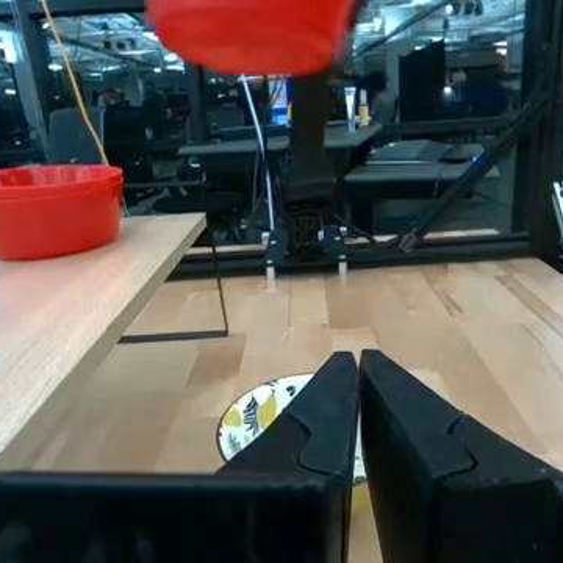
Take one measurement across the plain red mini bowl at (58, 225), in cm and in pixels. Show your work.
True size ≈ 4.4 cm
Edges: (39, 198), (44, 257)
Apparent size = √((44 - 39)² + (257 - 198)²) = 59 px
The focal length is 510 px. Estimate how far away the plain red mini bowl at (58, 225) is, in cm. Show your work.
Depth = focal length × true size / apparent size = 510 × 4.4 / 59 = 38.0 cm
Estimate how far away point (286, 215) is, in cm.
73.7
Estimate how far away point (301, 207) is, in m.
0.736
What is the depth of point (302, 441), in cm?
6.5
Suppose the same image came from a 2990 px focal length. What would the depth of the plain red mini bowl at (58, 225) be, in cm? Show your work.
Depth = focal length × true size / apparent size = 2990 × 4.4 / 59 = 223.0 cm
